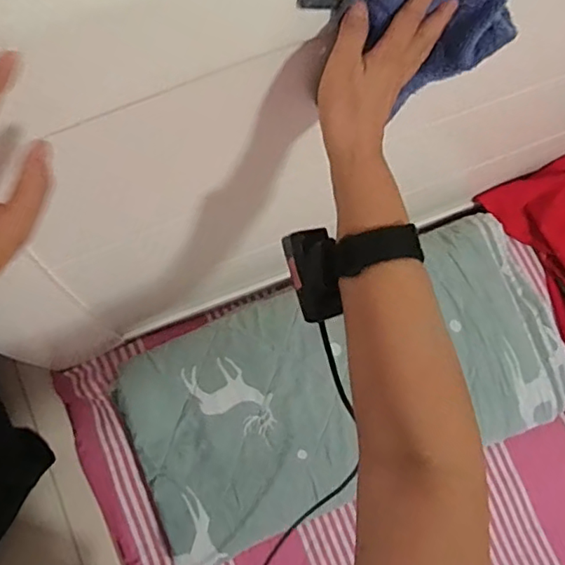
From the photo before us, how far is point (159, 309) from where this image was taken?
29.45 inches

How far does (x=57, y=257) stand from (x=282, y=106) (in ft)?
0.847

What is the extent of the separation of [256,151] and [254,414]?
377 mm

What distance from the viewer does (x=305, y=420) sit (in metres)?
0.755

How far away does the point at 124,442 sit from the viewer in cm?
77.5

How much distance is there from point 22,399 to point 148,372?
22.1cm

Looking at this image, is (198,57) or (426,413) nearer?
(426,413)

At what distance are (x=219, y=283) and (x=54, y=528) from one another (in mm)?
422

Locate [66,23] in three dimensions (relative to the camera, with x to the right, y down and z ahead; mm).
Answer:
(-135, -163, 345)

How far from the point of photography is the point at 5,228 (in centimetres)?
30.9

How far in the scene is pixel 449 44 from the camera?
0.461 meters

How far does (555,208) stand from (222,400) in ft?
1.877

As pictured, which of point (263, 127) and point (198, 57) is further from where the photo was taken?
point (263, 127)

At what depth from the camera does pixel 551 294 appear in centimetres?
88.6

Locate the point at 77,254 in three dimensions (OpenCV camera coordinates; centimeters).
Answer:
(-20.1, -2.7, 54.5)

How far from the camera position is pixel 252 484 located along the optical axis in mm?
741

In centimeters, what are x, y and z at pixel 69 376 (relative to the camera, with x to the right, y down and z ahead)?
(-31.0, 13.7, 81.2)

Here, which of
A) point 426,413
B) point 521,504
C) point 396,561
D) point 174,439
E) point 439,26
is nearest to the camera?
point 396,561

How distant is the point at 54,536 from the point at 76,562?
0.048 m

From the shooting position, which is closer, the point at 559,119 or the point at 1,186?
the point at 1,186

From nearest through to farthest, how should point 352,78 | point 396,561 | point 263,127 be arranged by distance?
point 396,561 → point 352,78 → point 263,127

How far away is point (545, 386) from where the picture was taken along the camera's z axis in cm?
81.4

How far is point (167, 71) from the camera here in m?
0.398
